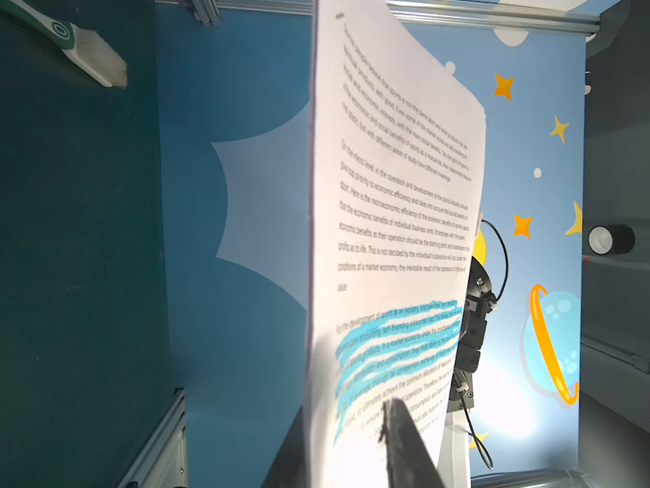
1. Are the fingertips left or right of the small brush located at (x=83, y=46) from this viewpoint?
right
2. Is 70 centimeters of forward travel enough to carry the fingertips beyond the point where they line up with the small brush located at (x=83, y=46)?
yes
